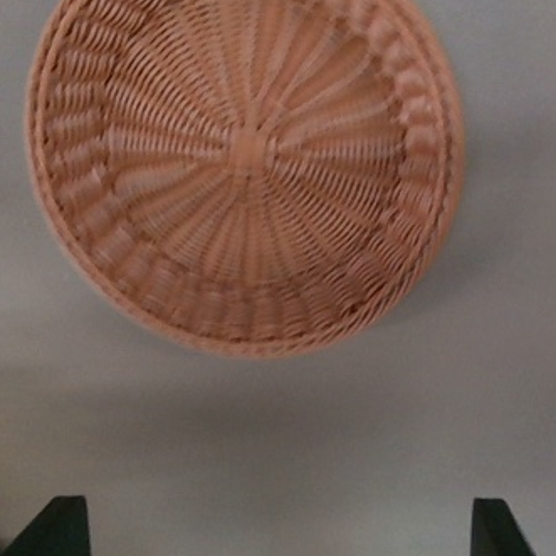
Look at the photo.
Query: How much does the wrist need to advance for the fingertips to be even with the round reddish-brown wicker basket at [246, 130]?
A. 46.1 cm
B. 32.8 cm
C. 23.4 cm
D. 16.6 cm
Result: B
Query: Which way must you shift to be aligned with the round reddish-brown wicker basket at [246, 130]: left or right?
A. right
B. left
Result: B
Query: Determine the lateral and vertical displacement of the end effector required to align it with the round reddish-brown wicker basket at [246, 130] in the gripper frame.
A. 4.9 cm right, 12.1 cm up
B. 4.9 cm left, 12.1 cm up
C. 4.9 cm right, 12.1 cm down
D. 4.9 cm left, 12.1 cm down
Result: B
